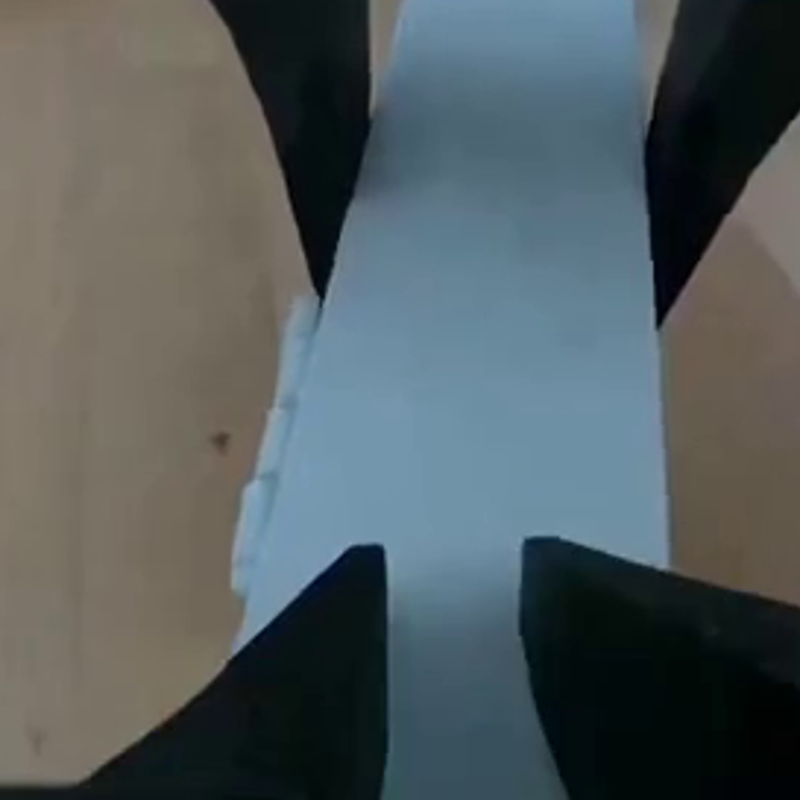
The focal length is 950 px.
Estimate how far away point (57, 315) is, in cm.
22.2
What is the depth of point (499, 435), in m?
0.127
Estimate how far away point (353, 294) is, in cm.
14.6
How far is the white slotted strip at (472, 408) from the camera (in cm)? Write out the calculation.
Physical size ≈ 4.9 cm
Edge pixels: (303, 385), (660, 435)
Size in the image = √((660 − 303)² + (435 − 385)²) = 360 px
Depth = focal length × physical size / size in the image = 950 × 4.9 / 360 = 12.9 cm
